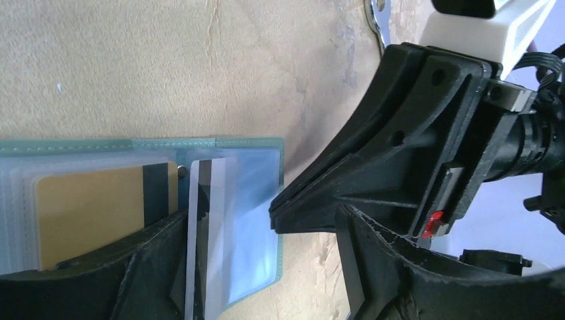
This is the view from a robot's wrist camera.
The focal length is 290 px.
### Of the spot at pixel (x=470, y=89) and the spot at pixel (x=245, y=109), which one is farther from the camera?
the spot at pixel (x=245, y=109)

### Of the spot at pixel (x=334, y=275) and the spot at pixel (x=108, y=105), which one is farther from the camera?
the spot at pixel (x=334, y=275)

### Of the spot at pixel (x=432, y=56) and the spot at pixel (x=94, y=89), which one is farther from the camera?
the spot at pixel (x=432, y=56)

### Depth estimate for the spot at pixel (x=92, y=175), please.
11.6 centimeters

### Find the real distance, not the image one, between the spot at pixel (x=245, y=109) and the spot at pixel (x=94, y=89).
8.1 centimeters

